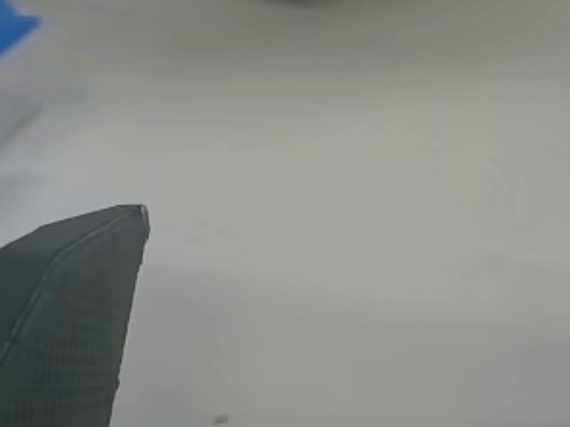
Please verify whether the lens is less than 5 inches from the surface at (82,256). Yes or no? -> Yes.
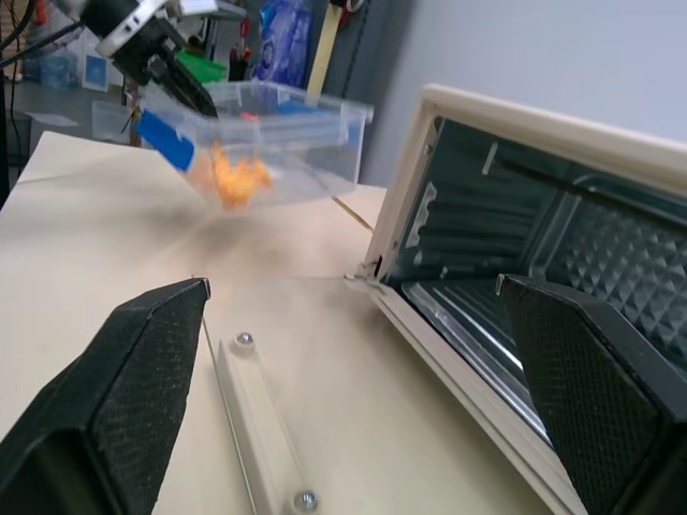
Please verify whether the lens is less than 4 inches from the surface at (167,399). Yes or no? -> Yes.
